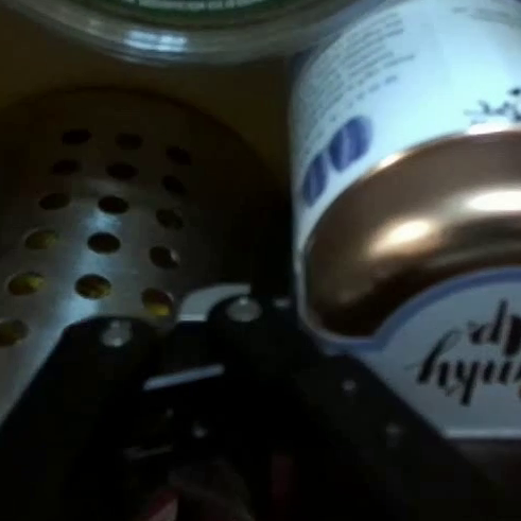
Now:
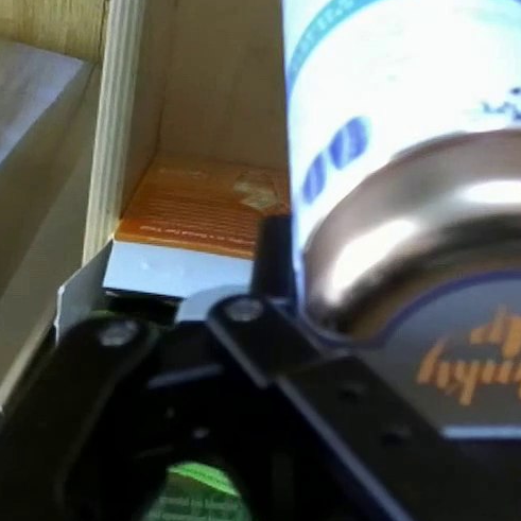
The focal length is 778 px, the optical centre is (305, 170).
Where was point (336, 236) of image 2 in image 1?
moved
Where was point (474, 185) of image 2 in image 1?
moved
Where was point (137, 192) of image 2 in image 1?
out of view
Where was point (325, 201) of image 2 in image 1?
moved
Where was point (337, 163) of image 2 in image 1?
moved
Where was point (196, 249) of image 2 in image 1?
out of view
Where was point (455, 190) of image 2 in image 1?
moved
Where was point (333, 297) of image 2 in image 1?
moved
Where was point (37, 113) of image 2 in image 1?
out of view
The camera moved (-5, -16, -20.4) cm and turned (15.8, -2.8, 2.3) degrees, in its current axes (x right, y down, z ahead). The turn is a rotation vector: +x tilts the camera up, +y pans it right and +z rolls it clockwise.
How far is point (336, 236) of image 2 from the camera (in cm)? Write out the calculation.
Same point in image 1: it moved, so can't triangulate
Estimated depth ~ 12.4 cm
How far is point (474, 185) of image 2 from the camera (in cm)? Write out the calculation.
Same point in image 1: it moved, so can't triangulate
Estimated depth ~ 11.6 cm
